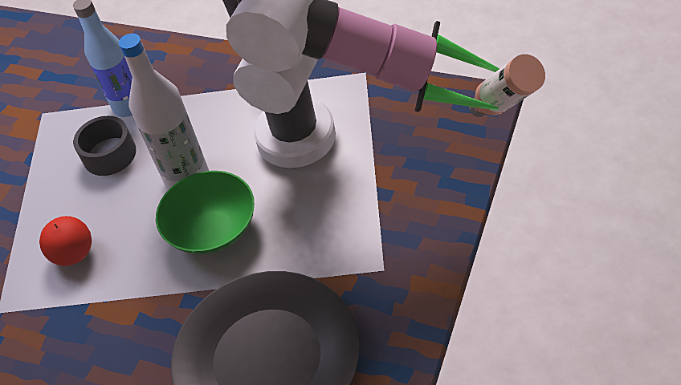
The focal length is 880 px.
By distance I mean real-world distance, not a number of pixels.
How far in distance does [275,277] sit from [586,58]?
5.012ft

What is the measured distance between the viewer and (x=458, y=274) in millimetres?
1265

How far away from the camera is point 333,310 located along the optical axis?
1.237 metres

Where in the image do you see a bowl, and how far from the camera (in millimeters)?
(205, 212), 1389 millimeters

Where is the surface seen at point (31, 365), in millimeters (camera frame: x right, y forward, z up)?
(-442, 1263, -248)

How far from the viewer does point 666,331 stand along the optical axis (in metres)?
1.948

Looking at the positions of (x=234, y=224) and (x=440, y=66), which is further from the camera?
(x=440, y=66)

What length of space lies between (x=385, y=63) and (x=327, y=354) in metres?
0.401

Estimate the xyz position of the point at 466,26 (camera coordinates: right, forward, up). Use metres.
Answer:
(0.378, 2.636, 0.498)

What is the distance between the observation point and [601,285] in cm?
204.0

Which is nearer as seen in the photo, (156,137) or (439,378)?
(156,137)

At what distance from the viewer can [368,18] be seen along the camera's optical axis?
1.159 meters

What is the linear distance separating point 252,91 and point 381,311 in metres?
0.378

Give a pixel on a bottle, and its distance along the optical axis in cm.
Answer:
(161, 117), 127.9 cm

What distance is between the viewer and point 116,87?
149.5cm

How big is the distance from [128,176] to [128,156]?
33 millimetres

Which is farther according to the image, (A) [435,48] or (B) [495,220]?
(B) [495,220]

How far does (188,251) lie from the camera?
129.6 centimetres

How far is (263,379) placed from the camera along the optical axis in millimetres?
1197
